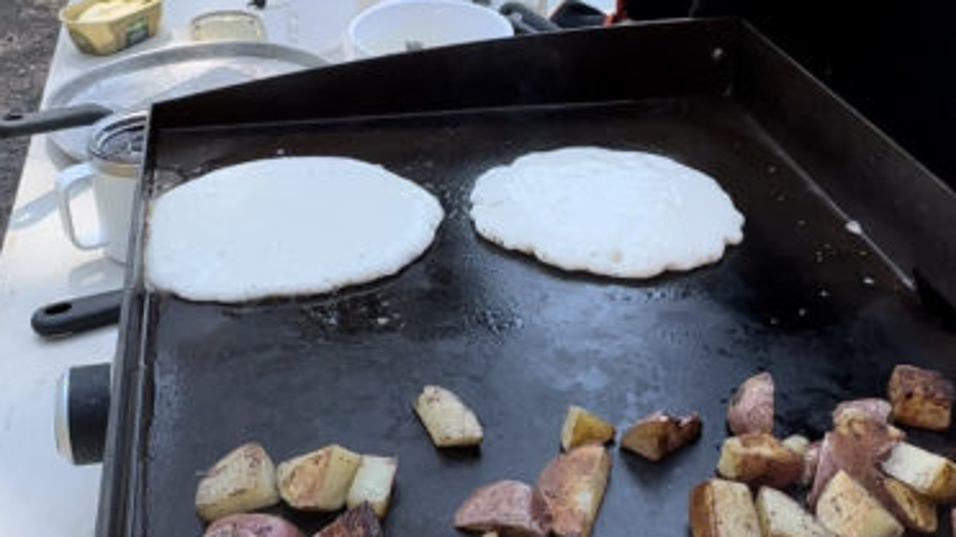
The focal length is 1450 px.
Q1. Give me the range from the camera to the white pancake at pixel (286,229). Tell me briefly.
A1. Depth: 38.5 inches.

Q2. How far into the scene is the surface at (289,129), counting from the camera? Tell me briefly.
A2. Roughly 44.1 inches from the viewpoint.

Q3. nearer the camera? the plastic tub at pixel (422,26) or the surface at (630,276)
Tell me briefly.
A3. The surface at (630,276) is in front.

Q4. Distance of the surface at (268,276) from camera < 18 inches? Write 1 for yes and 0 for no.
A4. 0

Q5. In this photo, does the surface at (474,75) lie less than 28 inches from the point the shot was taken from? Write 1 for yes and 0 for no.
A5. 0

